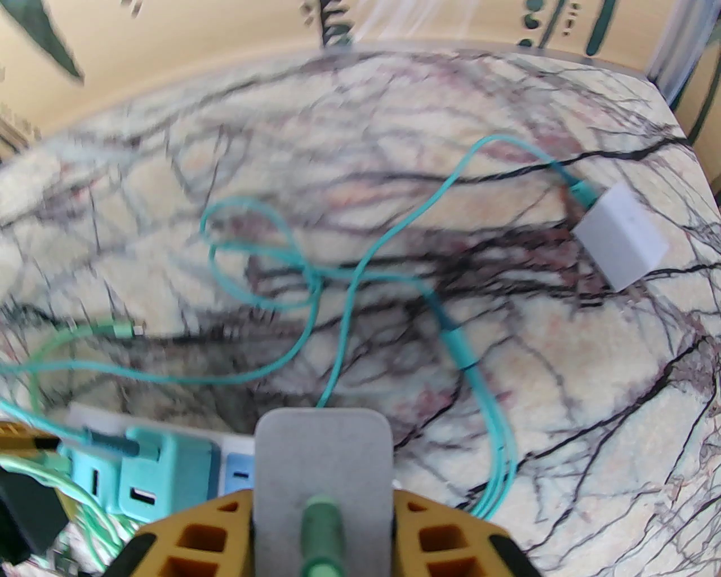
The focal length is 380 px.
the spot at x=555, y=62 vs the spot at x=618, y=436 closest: spot at x=618, y=436
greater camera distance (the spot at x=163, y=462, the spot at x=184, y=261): spot at x=184, y=261
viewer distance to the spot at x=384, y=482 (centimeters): 8
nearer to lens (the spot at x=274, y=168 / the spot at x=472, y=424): spot at x=472, y=424
